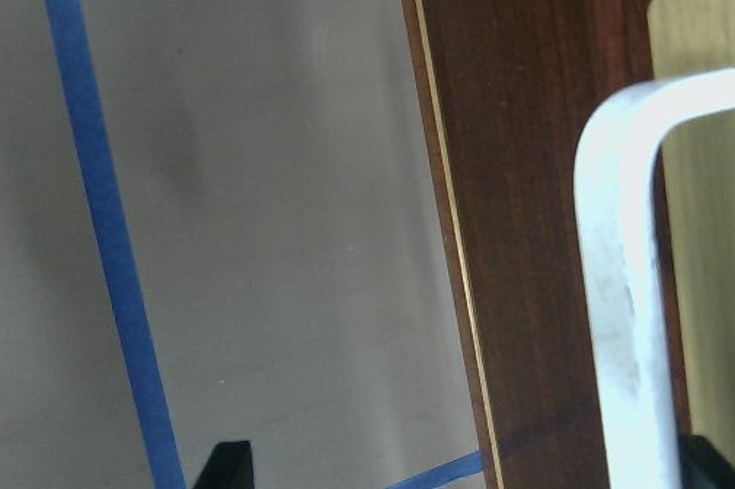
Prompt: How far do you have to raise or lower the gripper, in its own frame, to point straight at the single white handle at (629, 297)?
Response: Shift 4.4 centimetres up to line up.

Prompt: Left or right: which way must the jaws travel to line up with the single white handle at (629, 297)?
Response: Hmm, right.

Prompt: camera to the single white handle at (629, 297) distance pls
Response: I'd say 13.0 centimetres.

